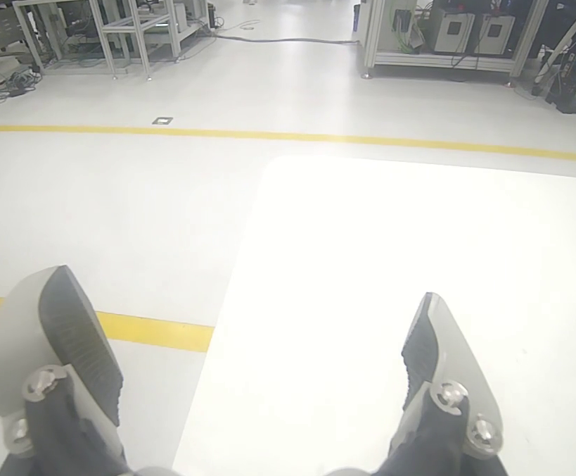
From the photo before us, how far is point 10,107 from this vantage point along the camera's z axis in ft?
8.814

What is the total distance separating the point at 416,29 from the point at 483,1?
1.722ft

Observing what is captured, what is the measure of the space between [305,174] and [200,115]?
7.082 feet

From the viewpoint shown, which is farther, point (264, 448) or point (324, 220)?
point (324, 220)

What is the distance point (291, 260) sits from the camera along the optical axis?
16.03 inches

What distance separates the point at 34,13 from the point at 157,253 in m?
3.664

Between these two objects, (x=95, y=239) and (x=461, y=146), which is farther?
(x=461, y=146)

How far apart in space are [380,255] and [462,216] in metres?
0.149

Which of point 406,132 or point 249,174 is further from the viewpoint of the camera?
point 406,132

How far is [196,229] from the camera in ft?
4.987

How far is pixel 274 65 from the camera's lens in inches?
130.99

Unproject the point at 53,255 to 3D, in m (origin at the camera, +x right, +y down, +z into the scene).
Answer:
(-1.030, 0.067, 1.372)

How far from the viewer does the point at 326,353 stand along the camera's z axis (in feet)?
1.022

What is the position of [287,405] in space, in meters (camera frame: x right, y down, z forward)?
(0.000, 0.141, 0.270)

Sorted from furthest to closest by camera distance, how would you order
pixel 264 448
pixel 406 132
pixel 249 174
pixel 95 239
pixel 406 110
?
pixel 406 110
pixel 406 132
pixel 249 174
pixel 95 239
pixel 264 448

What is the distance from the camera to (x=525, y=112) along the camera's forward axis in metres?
2.568

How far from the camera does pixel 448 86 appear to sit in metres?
2.898

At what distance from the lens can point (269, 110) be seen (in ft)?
8.314

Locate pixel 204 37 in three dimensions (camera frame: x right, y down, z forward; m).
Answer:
(-1.017, -2.419, 4.240)

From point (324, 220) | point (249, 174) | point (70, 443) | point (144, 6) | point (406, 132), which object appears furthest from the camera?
point (144, 6)

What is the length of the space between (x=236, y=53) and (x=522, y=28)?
2496 mm

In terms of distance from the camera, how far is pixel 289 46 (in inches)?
150.23

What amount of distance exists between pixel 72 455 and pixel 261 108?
2682 millimetres
